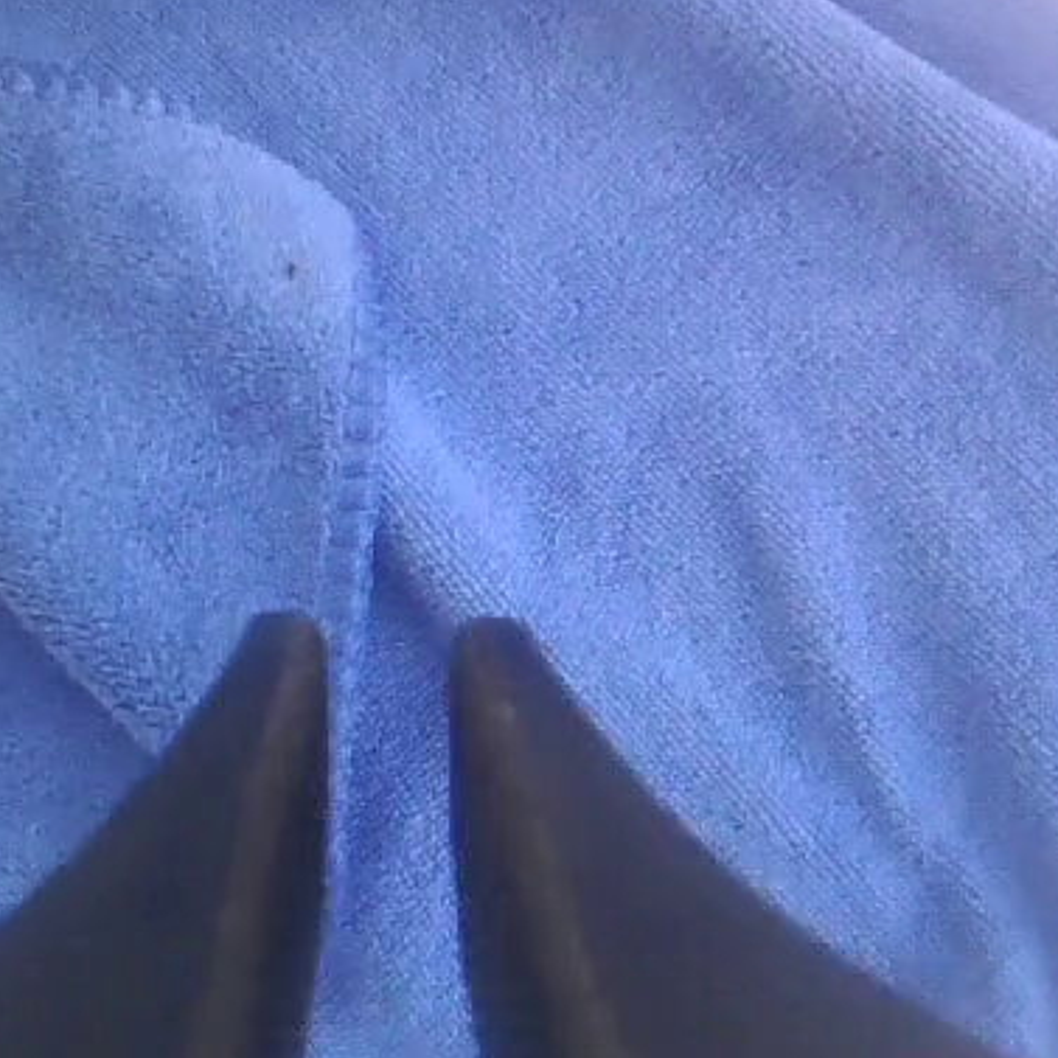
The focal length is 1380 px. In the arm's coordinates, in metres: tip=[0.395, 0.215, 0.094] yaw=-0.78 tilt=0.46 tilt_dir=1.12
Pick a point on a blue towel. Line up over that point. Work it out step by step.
Blue towel: at (105, 203)
Spot straight below the gripper: (463, 641)
Gap right in the image ≈ -0.047 m
Gap up in the image ≈ 0.058 m
Image right, in the arm's axes = (cos(yaw), sin(yaw)) = (cos(-0.78), sin(-0.78)) = (0.711, -0.703)
Image up, in the arm's axes = (-sin(yaw), cos(yaw)) = (0.703, 0.711)
Move = gap right × image right + gap up × image up = -0.047 × (0.711, -0.703) + 0.058 × (0.703, 0.711) = (0.007, 0.074) m
Target = tip + move = (0.395, 0.215) + (0.007, 0.074) = (0.402, 0.289) m
Distance to move = √(0.007² + 0.074²) = 0.074 m
Lined up already (within 0.02 m)? 0.074 ≥ 0.02, so no
